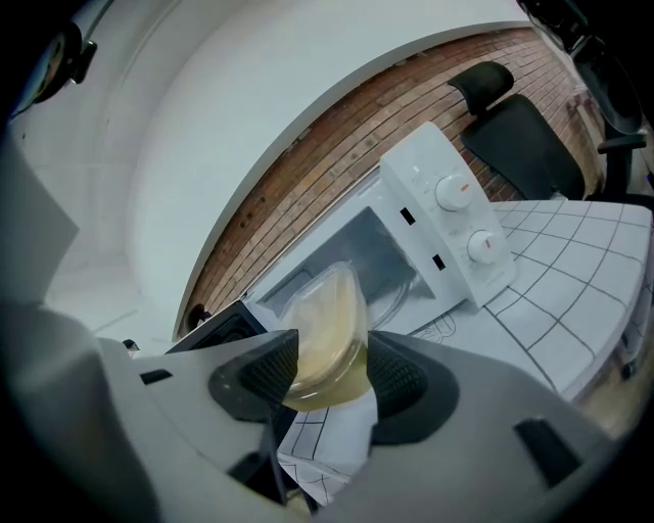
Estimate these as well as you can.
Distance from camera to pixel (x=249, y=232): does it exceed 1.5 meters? No.
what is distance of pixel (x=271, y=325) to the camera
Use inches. 11.6
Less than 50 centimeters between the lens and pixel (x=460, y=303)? Yes.
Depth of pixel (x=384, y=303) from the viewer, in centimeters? 29.5
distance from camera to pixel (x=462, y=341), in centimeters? 15.9
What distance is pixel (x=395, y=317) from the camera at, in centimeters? 23.9
